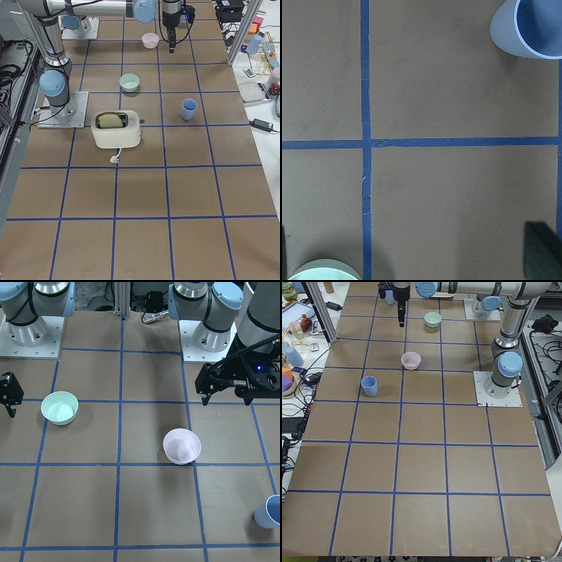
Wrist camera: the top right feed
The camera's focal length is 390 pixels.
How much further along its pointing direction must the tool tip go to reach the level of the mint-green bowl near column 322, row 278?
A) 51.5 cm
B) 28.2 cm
B
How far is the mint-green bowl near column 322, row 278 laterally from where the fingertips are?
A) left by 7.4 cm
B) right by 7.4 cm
A
